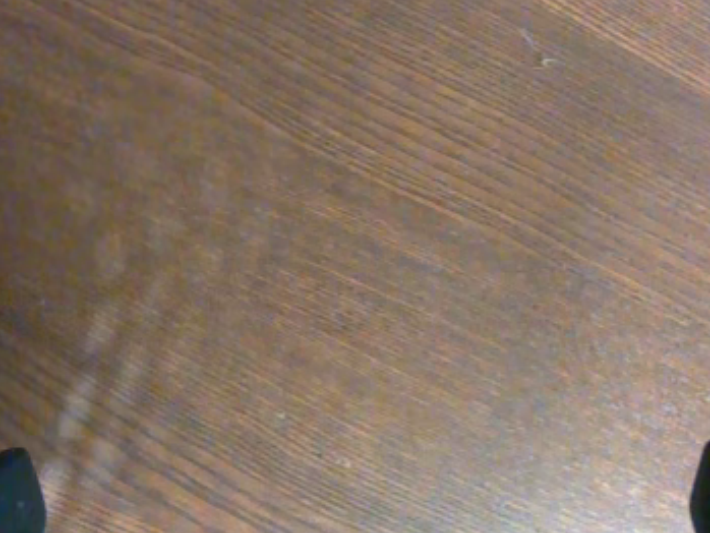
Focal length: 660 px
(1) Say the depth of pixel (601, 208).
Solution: 299 mm
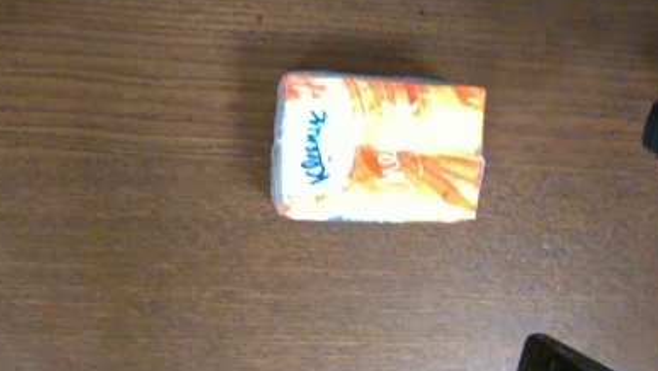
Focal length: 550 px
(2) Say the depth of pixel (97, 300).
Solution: 212 mm
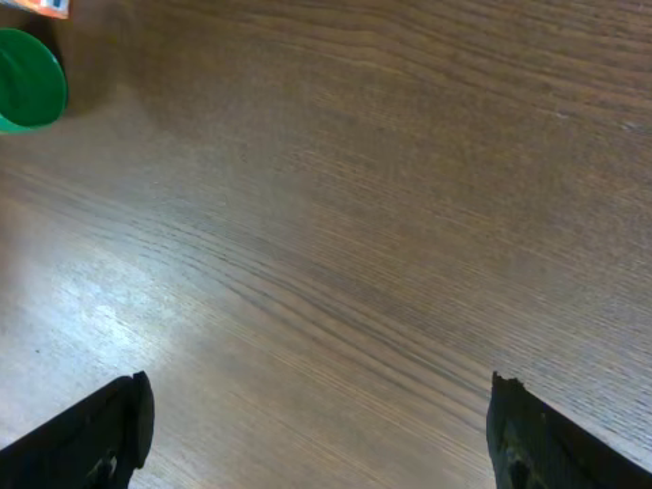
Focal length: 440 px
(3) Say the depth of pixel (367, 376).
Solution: 270 mm
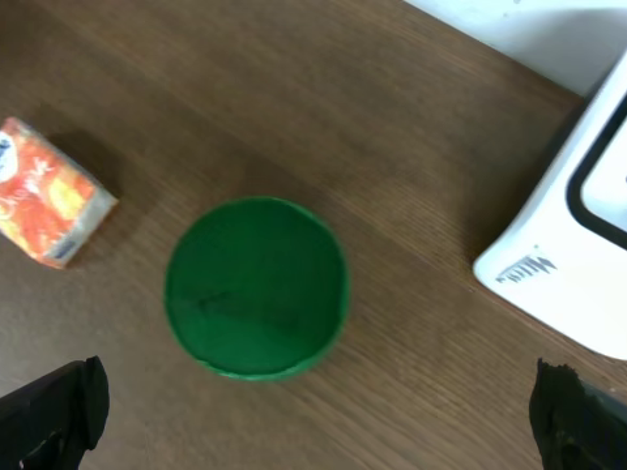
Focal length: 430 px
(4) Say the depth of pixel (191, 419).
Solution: 213 mm
